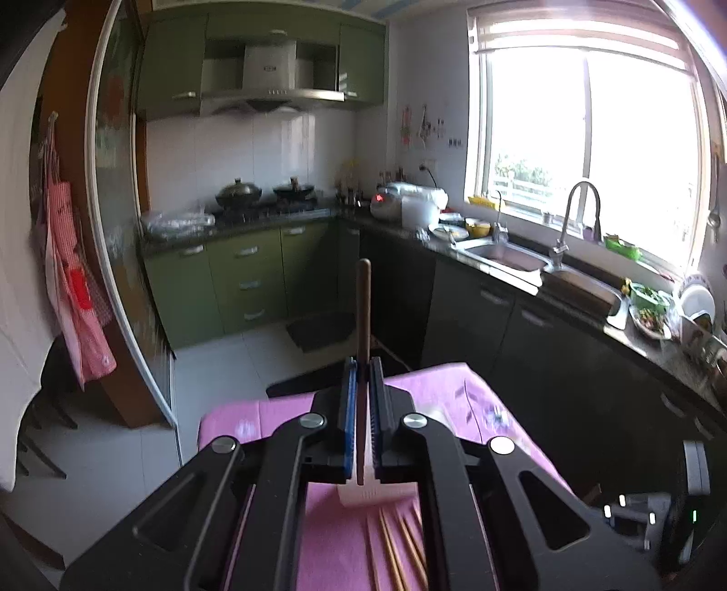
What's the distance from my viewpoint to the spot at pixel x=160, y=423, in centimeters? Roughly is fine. 109 centimeters
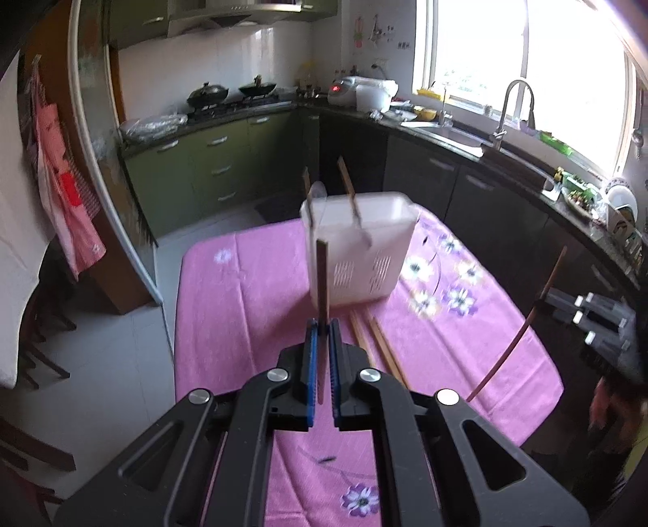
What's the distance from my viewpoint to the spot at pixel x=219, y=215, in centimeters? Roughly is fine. 180 centimeters
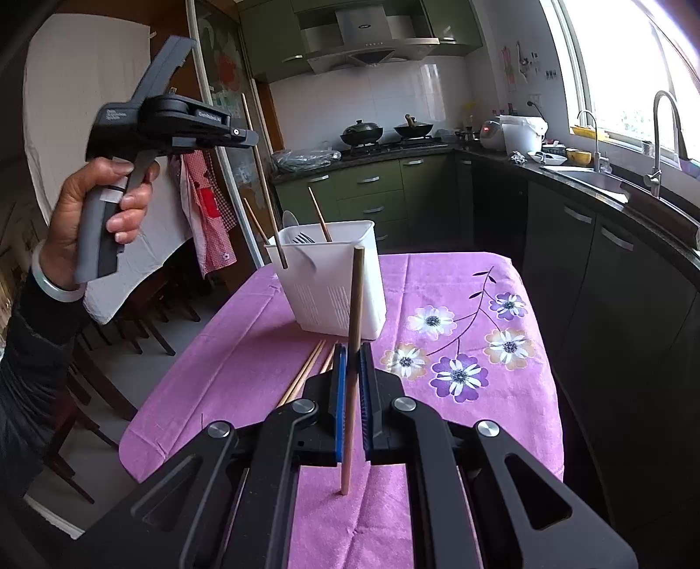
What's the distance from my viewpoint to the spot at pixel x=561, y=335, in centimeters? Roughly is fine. 78 centimeters
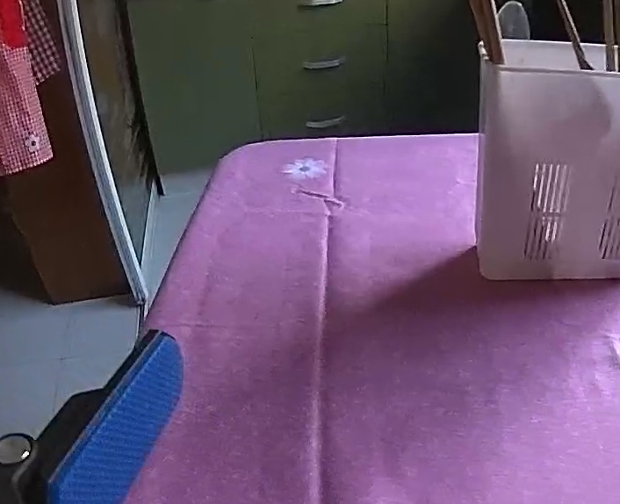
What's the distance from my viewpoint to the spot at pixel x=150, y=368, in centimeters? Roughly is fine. 11 centimeters
